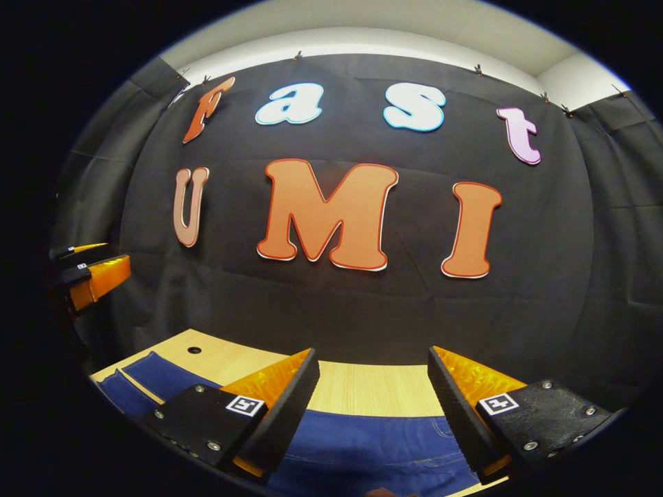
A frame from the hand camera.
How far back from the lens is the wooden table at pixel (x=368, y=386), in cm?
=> Around 52.1 centimetres.
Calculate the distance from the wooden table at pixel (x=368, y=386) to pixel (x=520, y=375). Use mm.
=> Around 668 millimetres.
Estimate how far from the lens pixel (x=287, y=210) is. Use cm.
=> Around 59.8 centimetres.
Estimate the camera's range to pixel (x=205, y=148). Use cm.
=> Around 61.1 centimetres.
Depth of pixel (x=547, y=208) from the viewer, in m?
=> Around 0.480 metres.
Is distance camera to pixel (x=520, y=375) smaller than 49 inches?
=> Yes.
